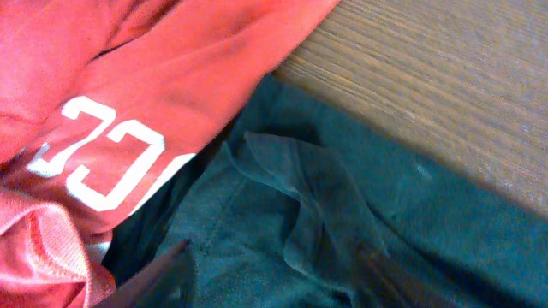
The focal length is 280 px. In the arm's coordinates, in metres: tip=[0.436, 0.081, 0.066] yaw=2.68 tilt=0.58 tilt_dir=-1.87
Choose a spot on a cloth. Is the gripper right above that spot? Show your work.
Cloth: at (312, 192)
Spot straight below the gripper: (282, 230)
Gap right in the image ~ 0.015 m
Gap up in the image ~ 0.020 m
Image right, in the arm's axes = (cos(yaw), sin(yaw)) = (cos(2.68), sin(2.68)) = (-0.895, 0.445)
Image up, in the arm's axes = (-sin(yaw), cos(yaw)) = (-0.445, -0.895)
Move = gap right * image right + gap up * image up = 0.015 * (-0.895, 0.445) + 0.020 * (-0.445, -0.895) = (-0.022, -0.011) m
Goal = tip + move = (0.436, 0.081) + (-0.022, -0.011) = (0.414, 0.070) m
Length of the move = sqrt((-0.022)**2 + (-0.011)**2) = 0.025 m
Lined up (within 0.02 m)? 0.025 >= 0.02, so no
